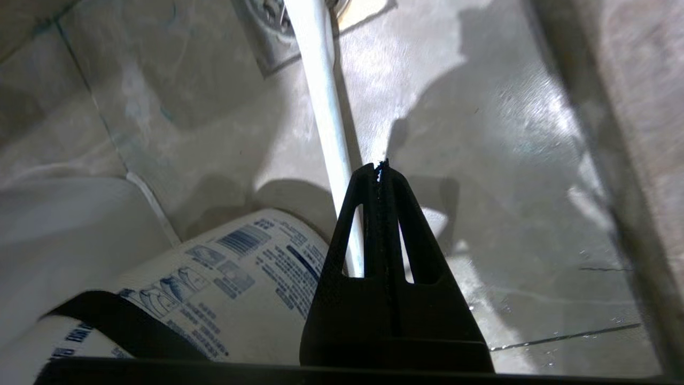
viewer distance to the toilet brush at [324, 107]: 8.8in
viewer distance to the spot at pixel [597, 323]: 8.6in
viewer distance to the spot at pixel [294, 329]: 7.1in
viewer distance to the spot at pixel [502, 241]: 8.9in
